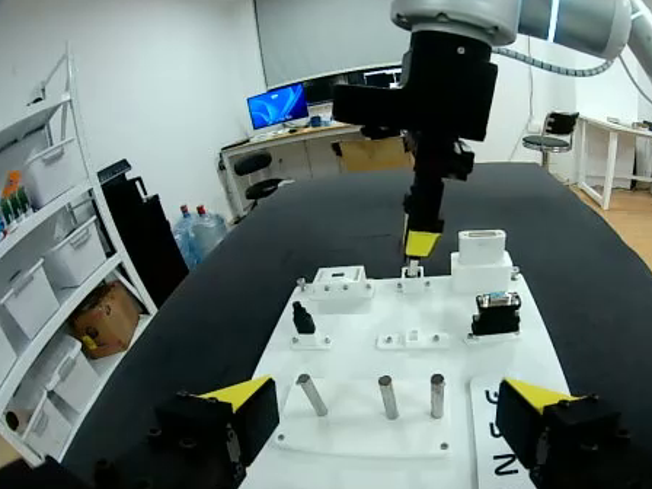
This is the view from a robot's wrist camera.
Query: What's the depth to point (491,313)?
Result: Around 20.2 cm.
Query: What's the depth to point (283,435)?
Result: Around 18.1 cm.
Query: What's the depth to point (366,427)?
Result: Around 17.5 cm.
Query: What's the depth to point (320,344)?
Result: Around 26.2 cm.
